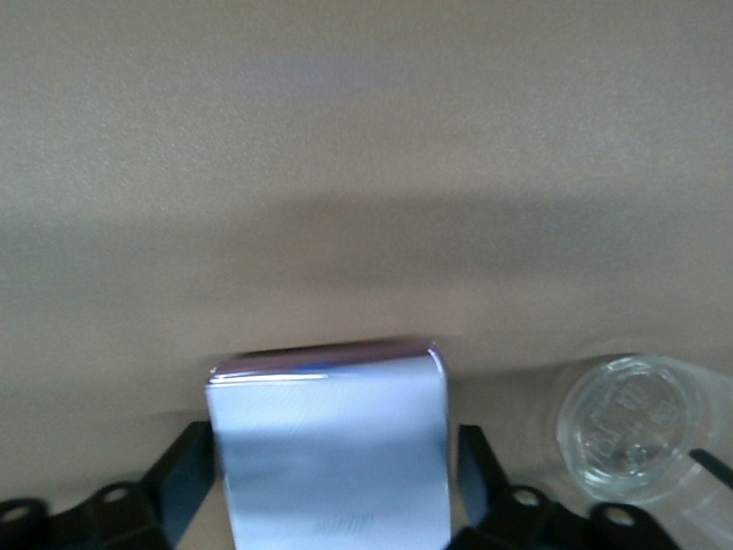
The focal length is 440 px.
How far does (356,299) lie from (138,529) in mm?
89

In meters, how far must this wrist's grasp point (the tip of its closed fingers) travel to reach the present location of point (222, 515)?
0.053

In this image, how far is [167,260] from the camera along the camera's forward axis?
146 millimetres

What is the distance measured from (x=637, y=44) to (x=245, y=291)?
0.156m

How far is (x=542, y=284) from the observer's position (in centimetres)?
16.0

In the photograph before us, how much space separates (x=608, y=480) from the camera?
7.02 inches

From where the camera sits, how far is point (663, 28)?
0.148m

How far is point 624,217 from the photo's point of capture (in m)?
0.158

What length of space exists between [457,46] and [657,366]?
14.1 cm

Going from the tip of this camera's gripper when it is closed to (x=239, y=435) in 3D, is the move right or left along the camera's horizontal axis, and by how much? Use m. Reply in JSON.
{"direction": "left", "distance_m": 0.029}

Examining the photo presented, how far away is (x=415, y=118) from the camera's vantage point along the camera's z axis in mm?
146

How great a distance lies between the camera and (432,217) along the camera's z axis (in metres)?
0.152

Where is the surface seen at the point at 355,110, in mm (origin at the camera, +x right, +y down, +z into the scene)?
(-4, -54, 143)

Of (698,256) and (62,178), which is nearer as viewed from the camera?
(62,178)

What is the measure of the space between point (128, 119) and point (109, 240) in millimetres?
39

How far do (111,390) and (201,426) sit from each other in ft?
0.121

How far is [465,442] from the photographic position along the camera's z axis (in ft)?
0.440

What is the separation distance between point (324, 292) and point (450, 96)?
78 mm

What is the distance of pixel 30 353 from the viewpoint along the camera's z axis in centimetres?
14.8

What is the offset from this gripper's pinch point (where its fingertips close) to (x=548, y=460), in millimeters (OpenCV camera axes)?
(81, 13, 10)

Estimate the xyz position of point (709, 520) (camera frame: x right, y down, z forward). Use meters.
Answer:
(0.144, 0.103, 0.187)

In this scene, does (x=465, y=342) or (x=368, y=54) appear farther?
(x=465, y=342)

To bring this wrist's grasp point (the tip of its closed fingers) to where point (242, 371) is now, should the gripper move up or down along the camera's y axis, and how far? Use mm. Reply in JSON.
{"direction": "up", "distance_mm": 30}

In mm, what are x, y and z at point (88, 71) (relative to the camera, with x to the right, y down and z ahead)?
(-86, -63, 134)
